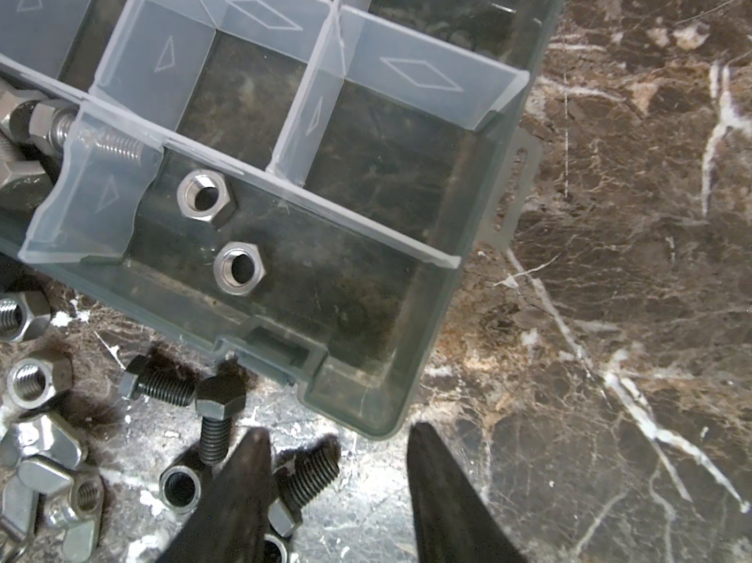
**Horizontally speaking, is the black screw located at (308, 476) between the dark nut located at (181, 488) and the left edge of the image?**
no

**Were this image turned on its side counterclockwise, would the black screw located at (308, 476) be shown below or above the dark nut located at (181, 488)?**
above

